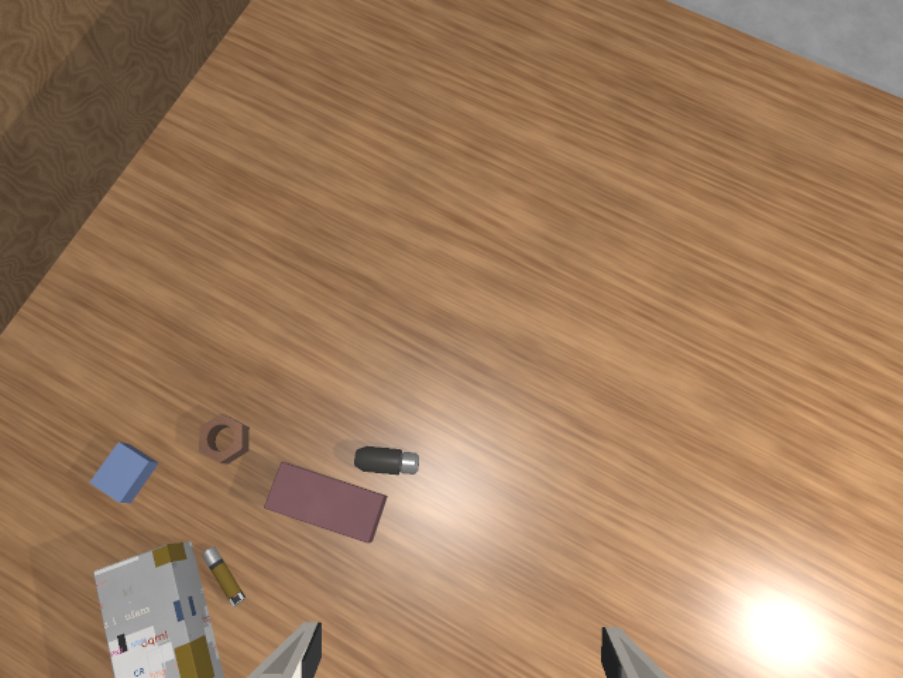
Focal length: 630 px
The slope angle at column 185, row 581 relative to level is 90°.
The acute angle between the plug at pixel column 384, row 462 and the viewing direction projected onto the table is 82°.
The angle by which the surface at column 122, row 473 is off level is 0°.
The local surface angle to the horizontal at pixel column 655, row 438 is 0°.
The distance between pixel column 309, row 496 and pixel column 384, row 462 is 0.06 m.
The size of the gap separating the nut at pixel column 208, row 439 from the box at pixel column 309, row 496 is 0.03 m.
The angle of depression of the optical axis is 75°.
